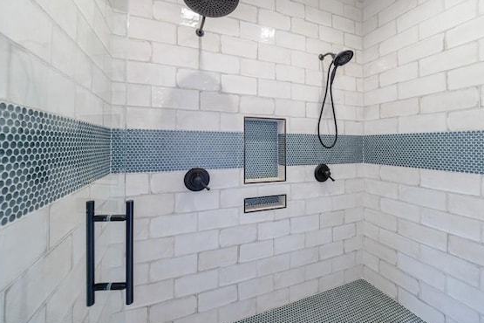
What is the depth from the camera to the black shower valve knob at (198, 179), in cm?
128.5
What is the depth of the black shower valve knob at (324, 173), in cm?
167.4
